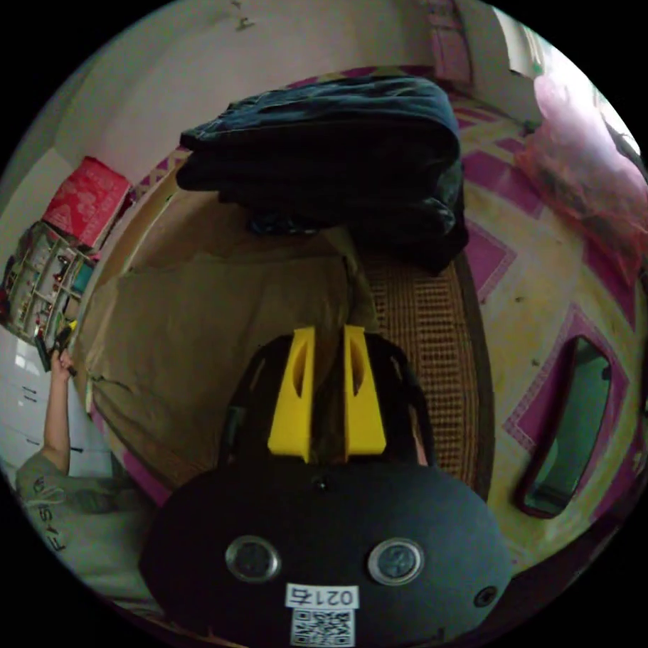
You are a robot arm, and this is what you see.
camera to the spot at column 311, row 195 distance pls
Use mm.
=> about 191 mm
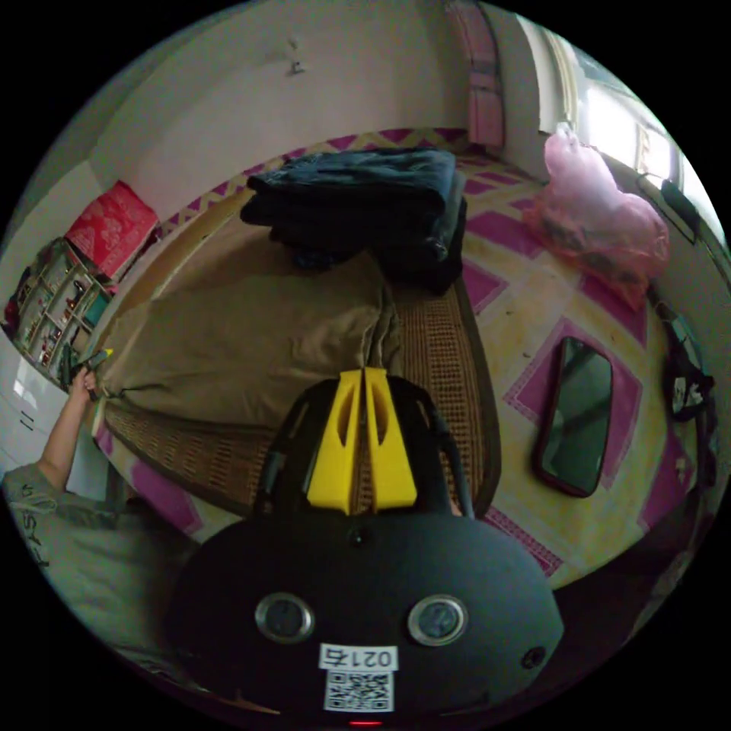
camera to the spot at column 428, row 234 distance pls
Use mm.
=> about 239 mm
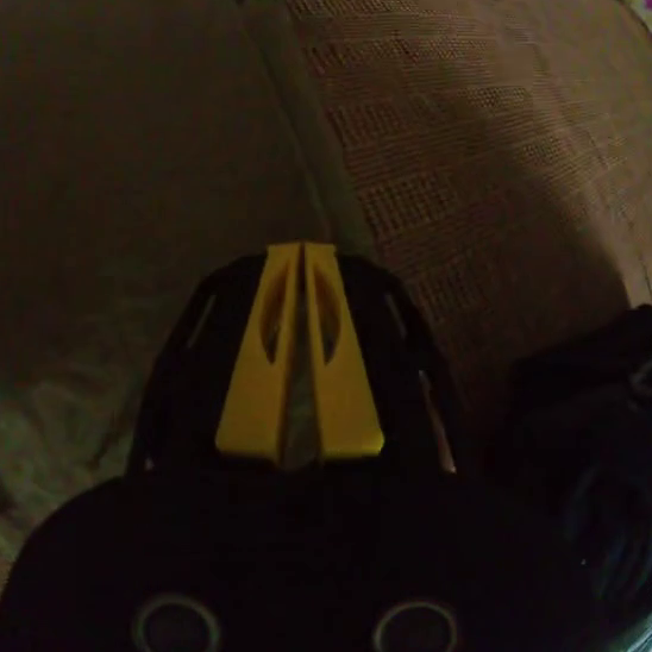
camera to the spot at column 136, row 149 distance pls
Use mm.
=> about 150 mm
